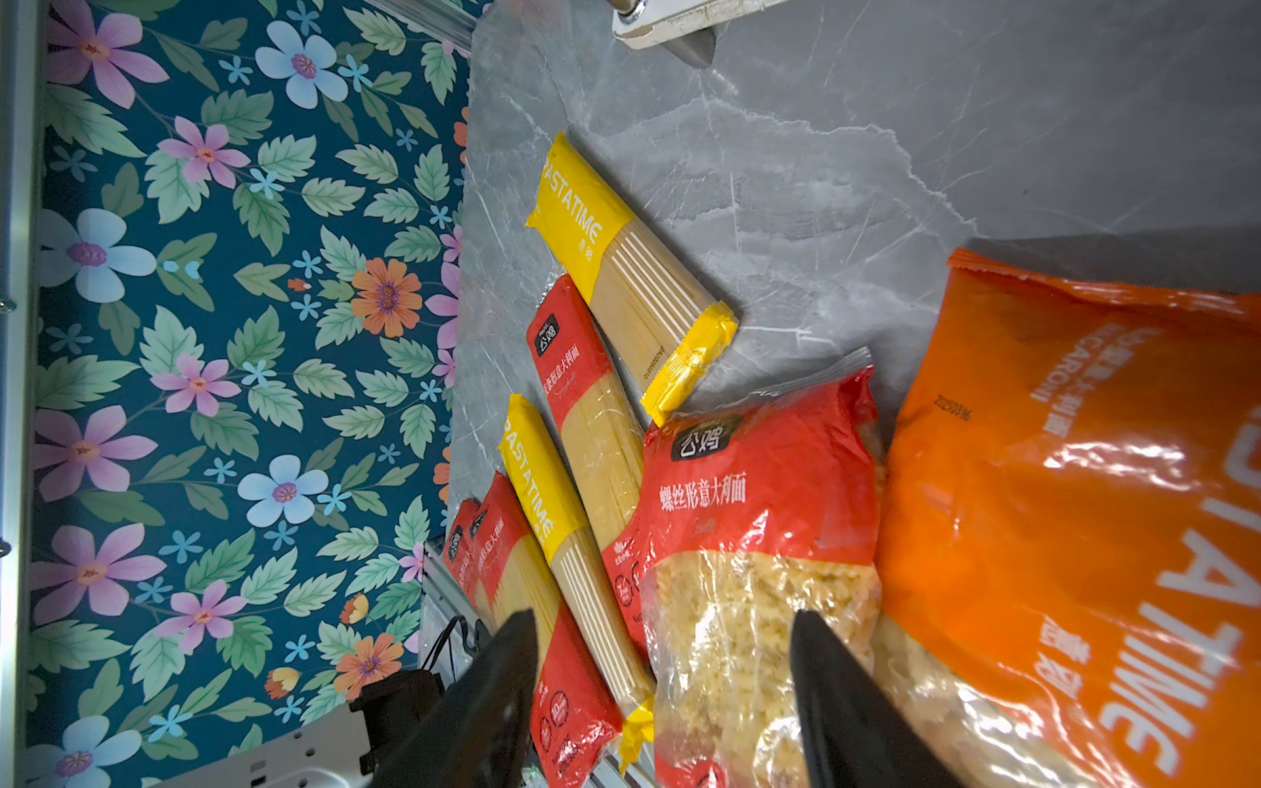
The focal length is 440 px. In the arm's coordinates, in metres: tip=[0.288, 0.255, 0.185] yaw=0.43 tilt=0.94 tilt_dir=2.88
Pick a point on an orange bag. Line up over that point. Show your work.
Orange bag: at (1105, 463)
Going straight down, the gripper lands at: (868, 541)
Error right in the picture ≈ 0.068 m
Error up in the picture ≈ 0.033 m
Picture right, in the arm's axes = (cos(yaw), sin(yaw)) = (cos(0.43), sin(0.43)) = (0.909, 0.417)
Picture up, in the arm's axes = (-sin(yaw), cos(yaw)) = (-0.417, 0.909)
Move = error right · picture right + error up · picture up = 0.068 · (0.909, 0.417) + 0.033 · (-0.417, 0.909) = (0.048, 0.058) m
New position = tip + move = (0.288, 0.255) + (0.048, 0.058) = (0.336, 0.313) m
Length of the move = √(0.048² + 0.058²) = 0.075 m
Lined up before the move (within 0.02 m)? 0.075 ≥ 0.02, so no
